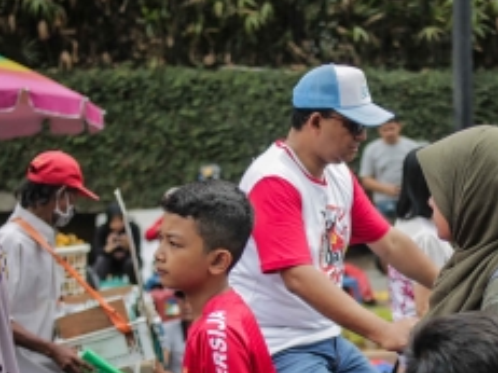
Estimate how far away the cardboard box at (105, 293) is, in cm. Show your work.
Edge pixels: (59, 299), (135, 289)
True size ≈ 37.9 cm
Apparent size = sqrt((135 - 59)^2 + (299 - 289)^2) = 77 px
Focal length ≈ 1150 px
Depth = focal length * true size / apparent size = 1150 * 37.9 / 77 = 566.0 cm
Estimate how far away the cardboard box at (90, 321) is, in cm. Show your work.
Edge pixels: (54, 330), (125, 309)
True size ≈ 32.9 cm
Apparent size = sqrt((125 - 54)^2 + (330 - 309)^2) = 74 px
Depth = focal length * true size / apparent size = 1150 * 32.9 / 74 = 511.3 cm
